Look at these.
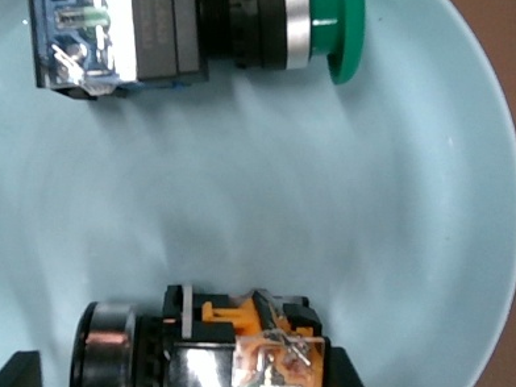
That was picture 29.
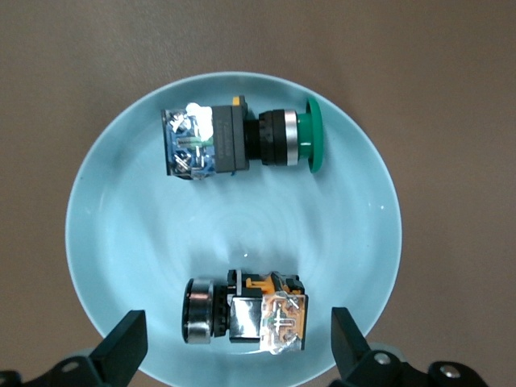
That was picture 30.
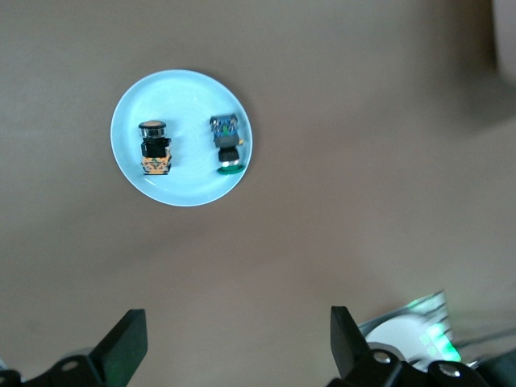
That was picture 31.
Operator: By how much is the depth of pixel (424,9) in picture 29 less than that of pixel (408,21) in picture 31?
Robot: 274 mm
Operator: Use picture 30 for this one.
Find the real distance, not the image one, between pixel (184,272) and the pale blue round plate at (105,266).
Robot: 47 mm
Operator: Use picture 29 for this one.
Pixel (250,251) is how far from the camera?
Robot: 158 mm
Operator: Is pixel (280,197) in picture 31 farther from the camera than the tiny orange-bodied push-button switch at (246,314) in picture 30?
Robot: Yes
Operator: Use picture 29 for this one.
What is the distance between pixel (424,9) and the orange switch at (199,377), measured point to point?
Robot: 112 mm
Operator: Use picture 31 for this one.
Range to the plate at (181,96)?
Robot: 409 mm
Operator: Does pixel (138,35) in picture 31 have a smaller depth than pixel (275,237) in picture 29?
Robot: No
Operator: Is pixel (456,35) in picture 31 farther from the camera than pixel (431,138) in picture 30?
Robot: Yes
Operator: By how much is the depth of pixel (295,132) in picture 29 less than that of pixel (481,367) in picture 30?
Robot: 55 mm
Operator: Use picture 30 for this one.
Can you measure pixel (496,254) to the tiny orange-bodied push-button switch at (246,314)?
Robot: 162 mm
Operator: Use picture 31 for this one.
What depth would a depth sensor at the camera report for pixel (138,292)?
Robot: 523 mm
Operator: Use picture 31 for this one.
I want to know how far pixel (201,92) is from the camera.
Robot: 409 mm
